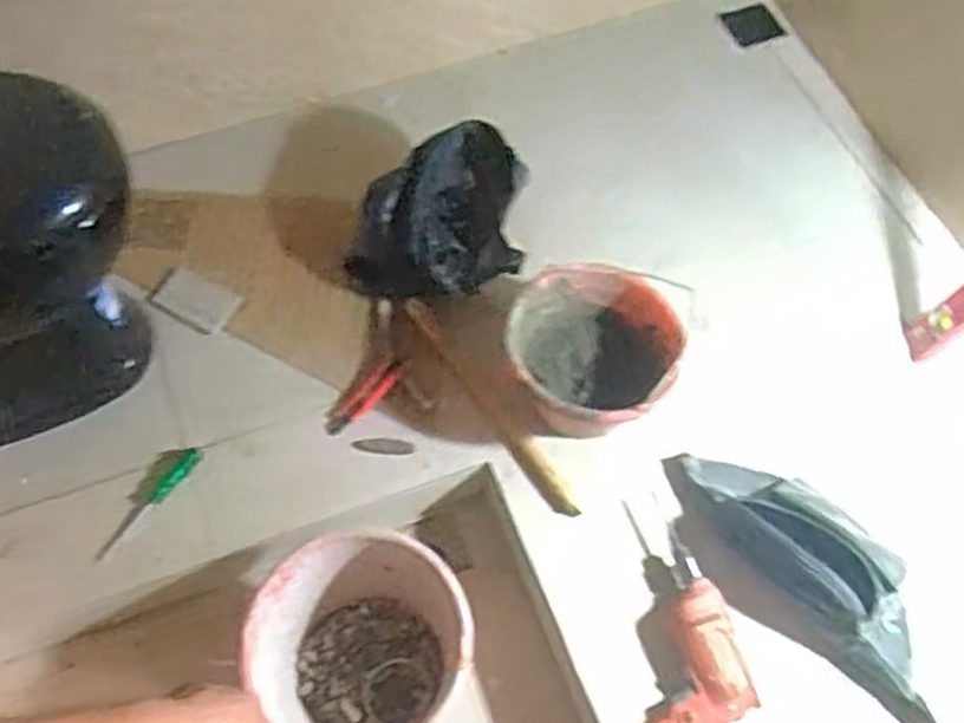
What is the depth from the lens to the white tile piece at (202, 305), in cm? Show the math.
Edge pixels: (161, 282), (229, 320)
Physical size parallel to the image plane ≈ 12.5 cm
Apparent size = √((229 − 161)² + (320 − 282)²) = 78 px
Focal length ≈ 930 px
Distance = focal length × physical size ÷ apparent size = 930 × 12.5 ÷ 78 = 149.0 cm
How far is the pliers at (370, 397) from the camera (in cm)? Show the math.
Edge pixels: (326, 432), (402, 360)
Physical size parallel to the image plane ≈ 15.9 cm
Apparent size = √((402 − 326)² + (432 − 360)²) = 105 px
Distance = focal length × physical size ÷ apparent size = 930 × 15.9 ÷ 105 = 140.8 cm
